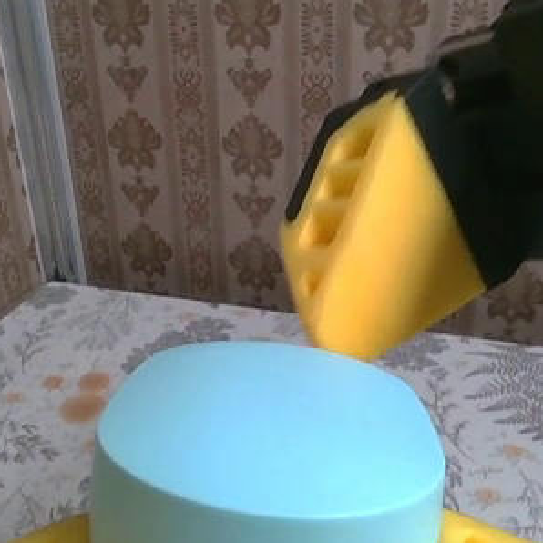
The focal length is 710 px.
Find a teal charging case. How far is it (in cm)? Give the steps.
Position in the image: (266, 481)
Endpoints: (91, 508), (435, 542)
Span in the image = √((435 − 91)² + (542 − 508)²) = 346 px
True span ≈ 3.5 cm
Depth = focal length × true span ÷ span in the image = 710 × 3.5 ÷ 346 = 7.2 cm
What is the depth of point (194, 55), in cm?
73.5
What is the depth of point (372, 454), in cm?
7.3
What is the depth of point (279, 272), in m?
0.815
